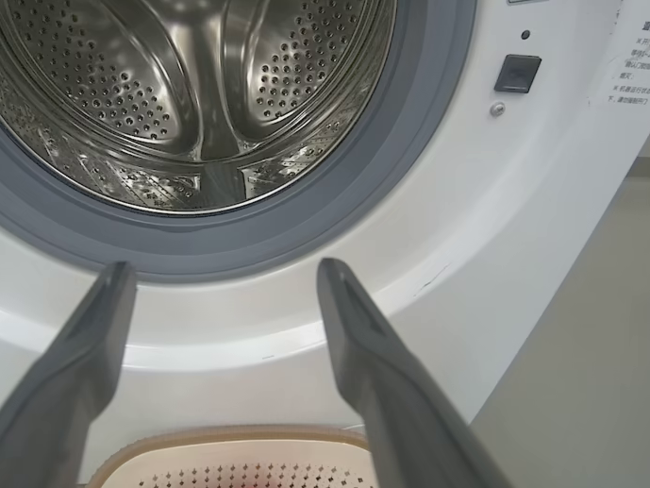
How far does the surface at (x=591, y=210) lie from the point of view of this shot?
39.4cm
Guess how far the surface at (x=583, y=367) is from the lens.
92.1cm
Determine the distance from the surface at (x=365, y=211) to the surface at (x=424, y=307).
10.8cm
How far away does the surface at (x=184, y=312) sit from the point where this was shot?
40.0cm
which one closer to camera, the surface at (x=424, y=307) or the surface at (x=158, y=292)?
the surface at (x=158, y=292)
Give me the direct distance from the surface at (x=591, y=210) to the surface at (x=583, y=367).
63.5cm
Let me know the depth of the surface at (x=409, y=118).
35.2cm
